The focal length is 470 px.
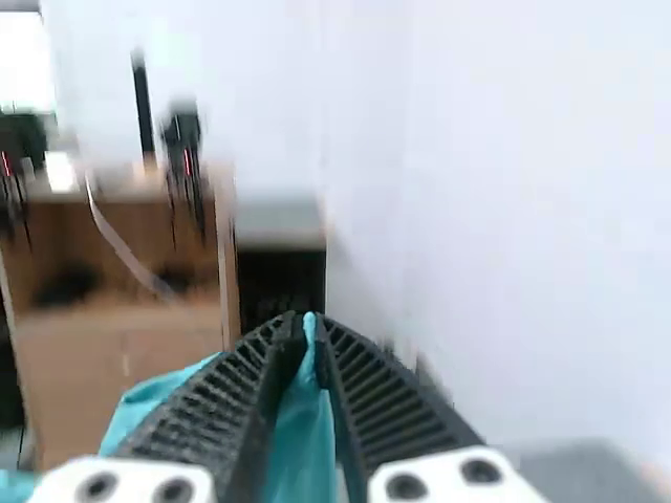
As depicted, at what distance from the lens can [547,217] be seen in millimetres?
717

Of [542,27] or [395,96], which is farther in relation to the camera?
[395,96]

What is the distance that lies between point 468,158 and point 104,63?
100.4 cm

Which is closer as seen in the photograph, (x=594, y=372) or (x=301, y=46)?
(x=594, y=372)

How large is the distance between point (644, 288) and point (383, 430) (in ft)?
1.983

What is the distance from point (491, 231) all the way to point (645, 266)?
0.304m

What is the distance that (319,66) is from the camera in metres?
1.335

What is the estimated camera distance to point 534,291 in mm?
759

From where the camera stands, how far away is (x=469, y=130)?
35.19 inches

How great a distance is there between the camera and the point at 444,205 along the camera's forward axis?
1.000 meters

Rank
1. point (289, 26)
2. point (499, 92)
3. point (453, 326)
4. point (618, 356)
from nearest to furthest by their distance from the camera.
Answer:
point (618, 356) → point (499, 92) → point (453, 326) → point (289, 26)

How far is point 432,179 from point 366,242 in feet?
1.149

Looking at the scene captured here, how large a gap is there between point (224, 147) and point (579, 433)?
110.6 centimetres

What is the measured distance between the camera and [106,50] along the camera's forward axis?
1.281 meters

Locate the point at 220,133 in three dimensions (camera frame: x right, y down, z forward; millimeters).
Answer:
(-313, -315, 1366)

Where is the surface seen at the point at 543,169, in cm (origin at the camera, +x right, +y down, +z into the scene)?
(32.0, -11.2, 71.7)

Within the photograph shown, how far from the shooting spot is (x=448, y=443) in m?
0.086

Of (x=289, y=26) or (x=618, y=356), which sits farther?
(x=289, y=26)

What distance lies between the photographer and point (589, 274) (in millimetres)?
648

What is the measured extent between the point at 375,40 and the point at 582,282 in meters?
0.752

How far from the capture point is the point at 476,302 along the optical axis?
91.9cm

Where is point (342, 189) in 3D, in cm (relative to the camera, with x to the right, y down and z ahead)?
(3.4, -15.5, 134.6)

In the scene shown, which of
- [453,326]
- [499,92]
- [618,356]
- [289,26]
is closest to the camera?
[618,356]
